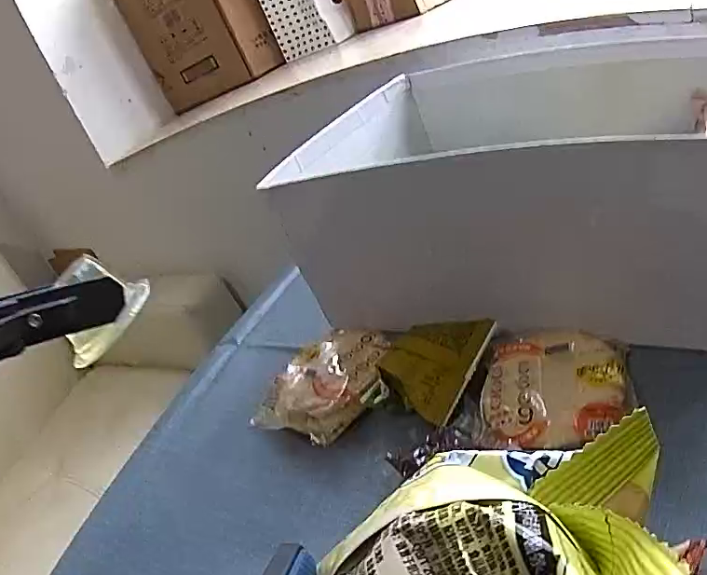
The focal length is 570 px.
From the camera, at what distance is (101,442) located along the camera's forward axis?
969 mm

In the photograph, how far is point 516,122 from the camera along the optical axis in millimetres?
453

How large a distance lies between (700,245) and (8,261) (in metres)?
1.457

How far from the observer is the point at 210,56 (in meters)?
0.930

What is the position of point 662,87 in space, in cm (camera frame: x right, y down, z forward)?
(21.7, -16.0, 36.3)

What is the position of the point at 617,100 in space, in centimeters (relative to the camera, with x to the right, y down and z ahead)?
(19.2, -15.3, 39.1)

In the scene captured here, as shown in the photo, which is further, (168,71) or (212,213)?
(168,71)

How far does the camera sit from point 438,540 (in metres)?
0.085

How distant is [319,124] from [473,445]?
1.674 feet

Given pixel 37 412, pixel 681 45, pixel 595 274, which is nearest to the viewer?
pixel 595 274

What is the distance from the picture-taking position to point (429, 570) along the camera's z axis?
0.272ft

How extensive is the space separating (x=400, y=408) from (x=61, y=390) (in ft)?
3.881

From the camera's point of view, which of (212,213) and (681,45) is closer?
(681,45)

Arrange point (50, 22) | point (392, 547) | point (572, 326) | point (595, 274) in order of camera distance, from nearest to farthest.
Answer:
point (392, 547)
point (595, 274)
point (572, 326)
point (50, 22)

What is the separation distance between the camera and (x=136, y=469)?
0.390 metres

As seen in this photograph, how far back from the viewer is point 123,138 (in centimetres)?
98.1

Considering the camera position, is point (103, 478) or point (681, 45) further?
point (103, 478)

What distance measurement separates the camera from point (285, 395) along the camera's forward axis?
13.49 inches

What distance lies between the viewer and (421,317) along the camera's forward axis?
1.166 feet

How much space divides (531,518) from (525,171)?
0.202m

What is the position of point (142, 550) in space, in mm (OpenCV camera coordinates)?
(-139, 156, 316)

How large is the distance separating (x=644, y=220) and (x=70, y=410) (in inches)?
48.13

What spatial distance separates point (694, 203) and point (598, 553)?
7.57 inches
